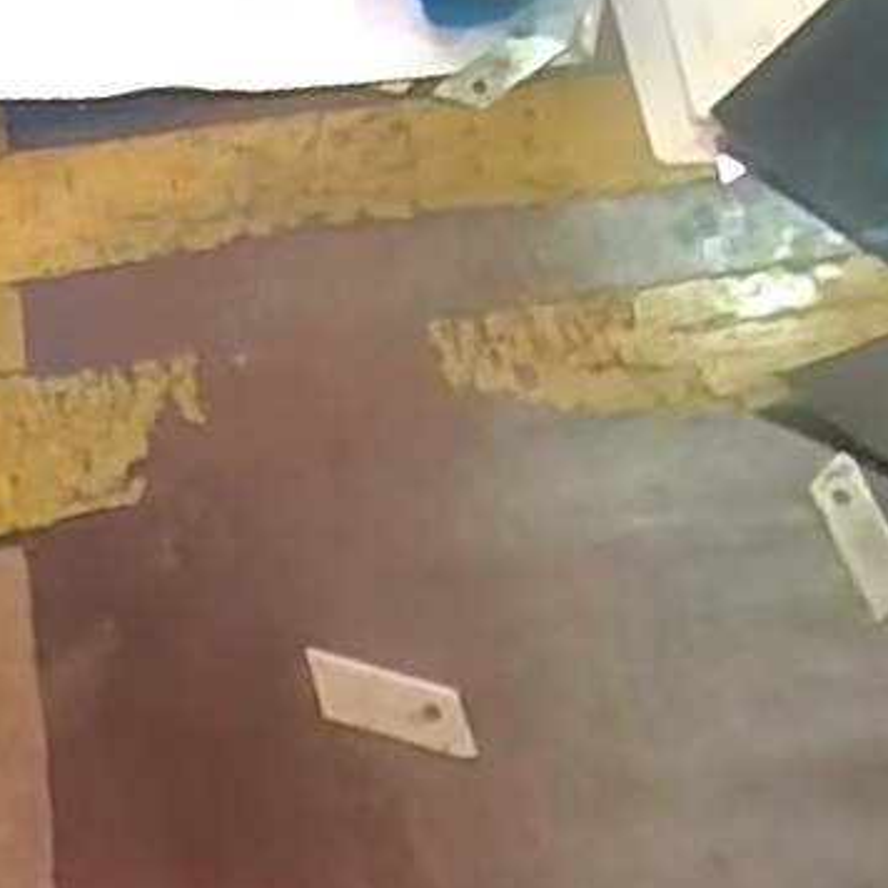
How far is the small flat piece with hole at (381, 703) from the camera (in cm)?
46.9
